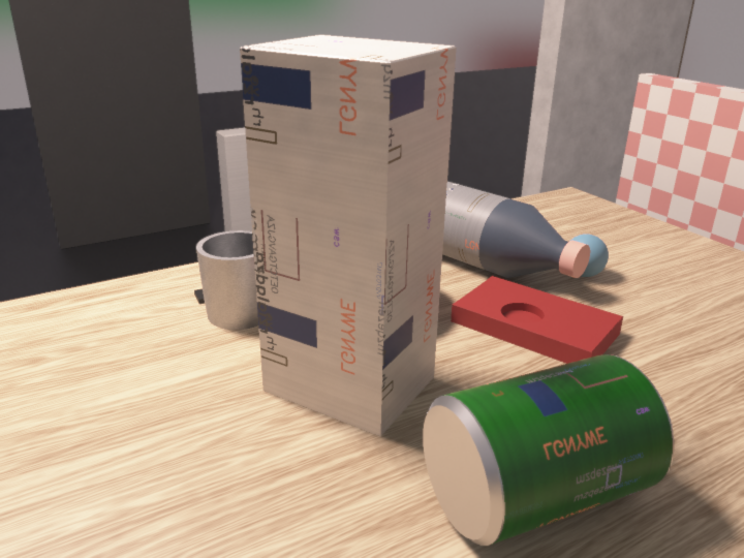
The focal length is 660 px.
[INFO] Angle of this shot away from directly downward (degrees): 64
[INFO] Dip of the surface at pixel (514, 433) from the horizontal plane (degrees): 31
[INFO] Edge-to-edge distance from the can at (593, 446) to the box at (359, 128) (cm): 4.2
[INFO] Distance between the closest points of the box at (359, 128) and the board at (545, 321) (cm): 7.6
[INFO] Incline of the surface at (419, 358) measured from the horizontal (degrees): 90
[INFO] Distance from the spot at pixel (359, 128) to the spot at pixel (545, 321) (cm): 24.8
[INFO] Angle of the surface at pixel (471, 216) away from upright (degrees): 39
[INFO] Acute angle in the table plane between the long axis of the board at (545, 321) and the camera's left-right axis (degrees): 37
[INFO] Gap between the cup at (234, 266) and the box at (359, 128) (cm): 5.5
